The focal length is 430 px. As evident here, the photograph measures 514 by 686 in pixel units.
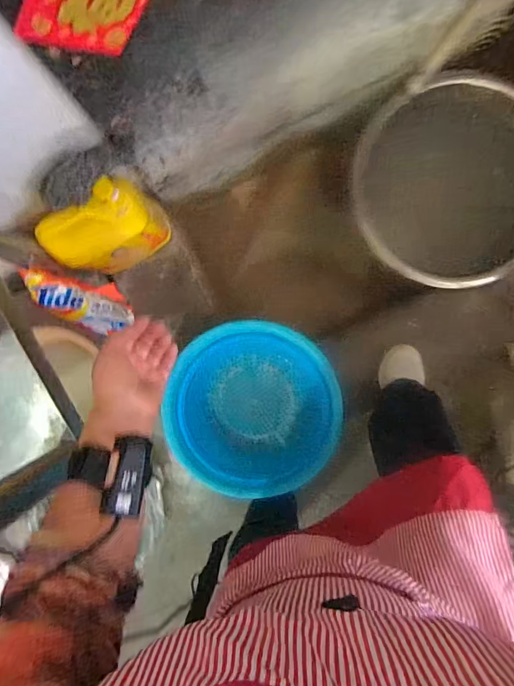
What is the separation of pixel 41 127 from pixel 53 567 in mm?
594

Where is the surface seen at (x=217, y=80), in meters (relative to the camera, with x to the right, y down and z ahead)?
(-0.059, -0.399, 0.679)

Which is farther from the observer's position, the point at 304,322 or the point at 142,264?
the point at 304,322

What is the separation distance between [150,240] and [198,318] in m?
0.271

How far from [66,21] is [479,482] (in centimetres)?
72.5

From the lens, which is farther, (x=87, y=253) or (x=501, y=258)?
(x=501, y=258)

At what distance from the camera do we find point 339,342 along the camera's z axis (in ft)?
4.082

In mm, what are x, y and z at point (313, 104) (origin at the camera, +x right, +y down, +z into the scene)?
(112, -463, 863)

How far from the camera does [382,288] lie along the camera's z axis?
3.807 feet

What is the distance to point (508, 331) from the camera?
39.85 inches

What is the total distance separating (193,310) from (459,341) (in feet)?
2.269

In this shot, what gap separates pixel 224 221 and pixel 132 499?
847mm

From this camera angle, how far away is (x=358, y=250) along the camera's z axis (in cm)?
114.2

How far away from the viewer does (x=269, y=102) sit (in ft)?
2.634

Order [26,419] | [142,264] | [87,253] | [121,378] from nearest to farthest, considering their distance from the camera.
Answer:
[121,378] < [26,419] < [87,253] < [142,264]

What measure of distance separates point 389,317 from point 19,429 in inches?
36.53

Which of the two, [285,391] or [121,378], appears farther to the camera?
[285,391]

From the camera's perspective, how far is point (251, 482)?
951mm

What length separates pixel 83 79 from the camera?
0.538 m

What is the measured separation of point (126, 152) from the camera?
71.8cm

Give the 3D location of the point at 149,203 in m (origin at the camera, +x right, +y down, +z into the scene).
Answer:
(-0.212, -0.275, 0.870)

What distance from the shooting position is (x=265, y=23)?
0.614 m

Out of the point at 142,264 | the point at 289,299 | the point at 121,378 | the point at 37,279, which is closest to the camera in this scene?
the point at 121,378
